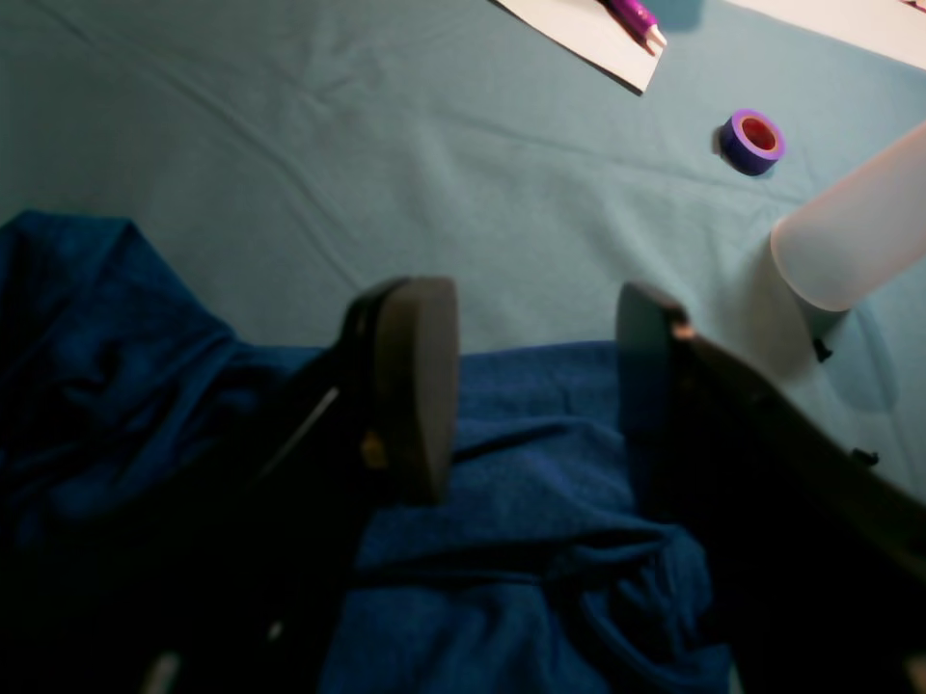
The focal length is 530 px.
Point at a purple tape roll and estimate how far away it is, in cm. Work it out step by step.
Location: (751, 138)
Opposite edges: (729, 120), (773, 164)
Apparent size = √((773 - 729)² + (164 - 120)²) = 62 px
Physical size ≈ 4.7 cm
Depth = focal length · physical size / apparent size = 530 · 4.7 / 62 = 40.2 cm
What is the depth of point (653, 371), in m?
0.10
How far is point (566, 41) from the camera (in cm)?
39.8
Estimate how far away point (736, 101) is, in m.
0.44
